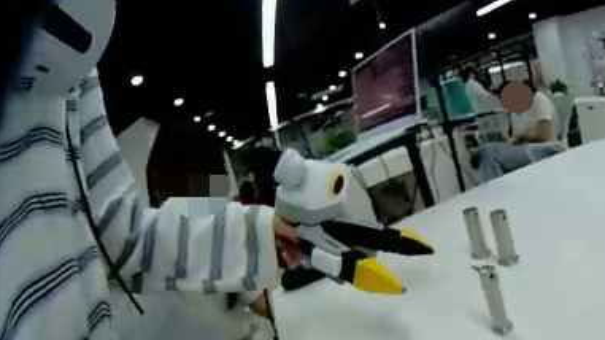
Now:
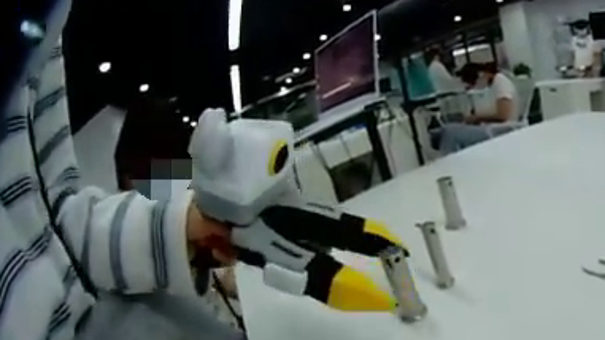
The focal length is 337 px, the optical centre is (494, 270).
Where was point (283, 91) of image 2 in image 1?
[319, 108]
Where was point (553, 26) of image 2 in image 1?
[587, 41]
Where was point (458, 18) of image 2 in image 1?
[492, 35]
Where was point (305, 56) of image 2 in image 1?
[341, 74]
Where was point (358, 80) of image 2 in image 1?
[398, 100]
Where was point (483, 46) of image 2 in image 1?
[518, 64]
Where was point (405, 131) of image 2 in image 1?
[445, 150]
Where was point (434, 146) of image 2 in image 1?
[473, 165]
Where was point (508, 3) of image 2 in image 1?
[542, 20]
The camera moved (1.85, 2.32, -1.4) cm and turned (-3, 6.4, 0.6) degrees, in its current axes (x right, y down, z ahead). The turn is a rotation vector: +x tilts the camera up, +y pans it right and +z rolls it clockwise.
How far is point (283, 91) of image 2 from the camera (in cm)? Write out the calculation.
In image 1: (319, 108)
Lens distortion: too large to triangulate
Depth ~ 414.8 cm
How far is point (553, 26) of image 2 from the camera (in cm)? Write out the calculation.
In image 1: (587, 41)
Lens distortion: too large to triangulate
Depth ~ 471.1 cm
